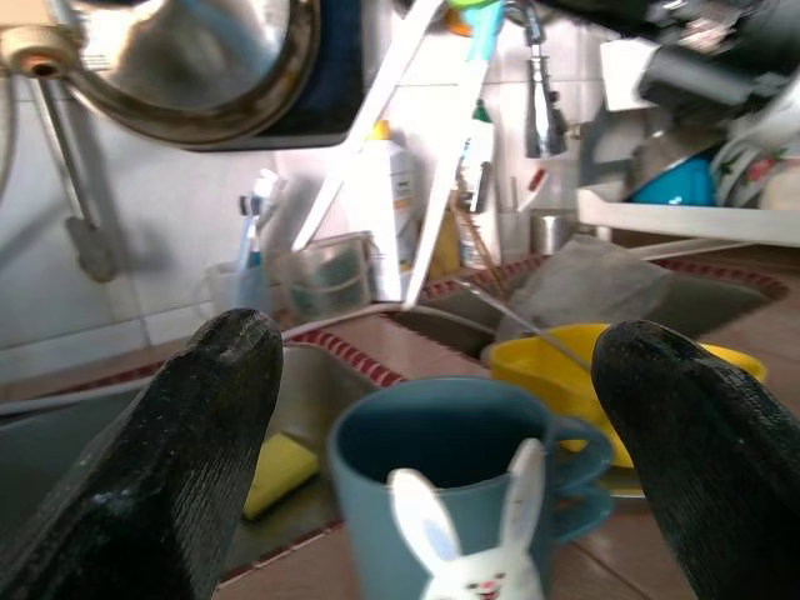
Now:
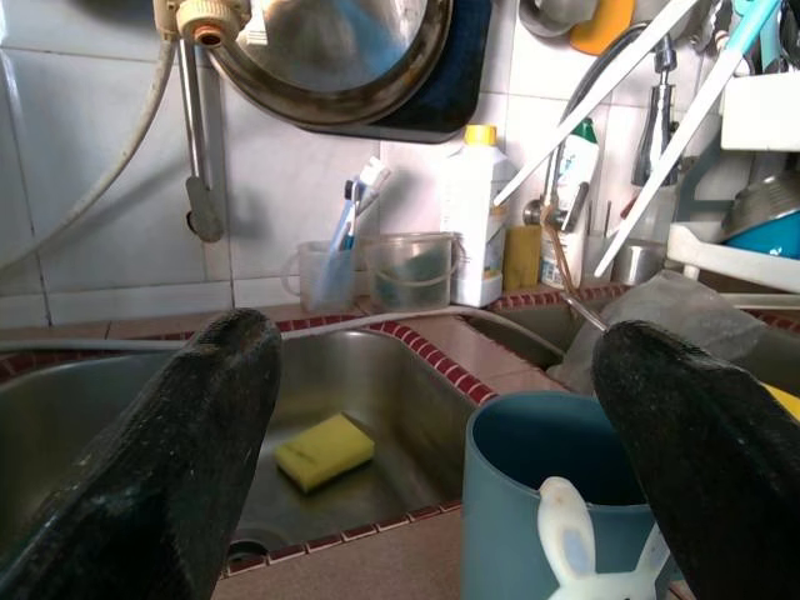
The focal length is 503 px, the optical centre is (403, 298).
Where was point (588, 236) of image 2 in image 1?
[500, 214]
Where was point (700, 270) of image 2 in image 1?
[612, 229]
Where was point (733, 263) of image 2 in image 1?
[638, 218]
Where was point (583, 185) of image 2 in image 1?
[484, 165]
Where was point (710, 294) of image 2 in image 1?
[619, 251]
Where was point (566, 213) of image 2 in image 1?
[473, 194]
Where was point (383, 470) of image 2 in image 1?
[328, 482]
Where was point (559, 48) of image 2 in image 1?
[438, 34]
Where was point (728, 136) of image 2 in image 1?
[611, 99]
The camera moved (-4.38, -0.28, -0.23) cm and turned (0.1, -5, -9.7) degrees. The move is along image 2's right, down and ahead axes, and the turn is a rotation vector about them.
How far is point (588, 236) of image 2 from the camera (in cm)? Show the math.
Match in image 1: (500, 214)
Lens distortion: small
With the camera's turn undone = (500, 214) rotated by (-0.1, 5, 9.7) degrees = (559, 235)
Shift in x = 559 − 588 = -29 px
Pixels from centre = 559 − 403 = 156 px
Depth = (focal length × move right − pixels from centre × move ahead) / shift = (503 × (-4.38) − 156 × (-0.23)) / (-29) = (-2203.14 − (-35.88)) / (-29) = -2167.26 / (-29) = 74.7 cm
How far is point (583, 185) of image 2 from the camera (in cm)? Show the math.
Match in image 1: (484, 165)
Lens distortion: small
With the camera's turn undone = (484, 165) rotated by (-0.1, 5, 9.7) degrees = (551, 183)
Shift in x = 551 − 583 = -32 px
Pixels from centre = 551 − 403 = 148 px
Depth = (focal length × move right − pixels from centre × move ahead) / shift = (503 × (-4.38) − 148 × (-0.23)) / (-32) = (-2203.14 − (-34.04)) / (-32) = -2169.1 / (-32) = 67.8 cm
